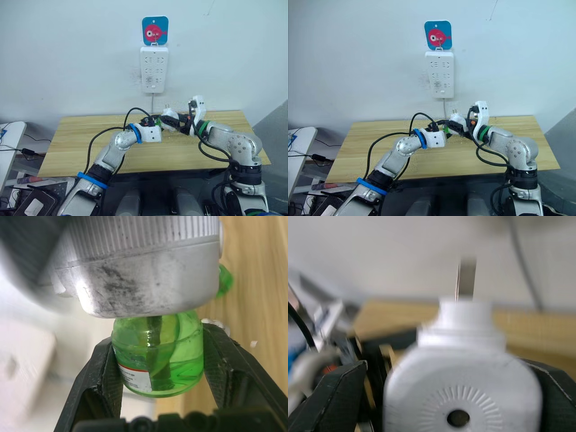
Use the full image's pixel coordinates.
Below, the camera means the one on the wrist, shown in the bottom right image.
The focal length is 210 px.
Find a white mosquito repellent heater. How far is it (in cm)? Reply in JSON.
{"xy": [461, 413], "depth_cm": 7.8}
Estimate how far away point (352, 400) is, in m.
0.080
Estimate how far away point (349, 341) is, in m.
0.133
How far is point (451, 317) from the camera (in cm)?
7.5
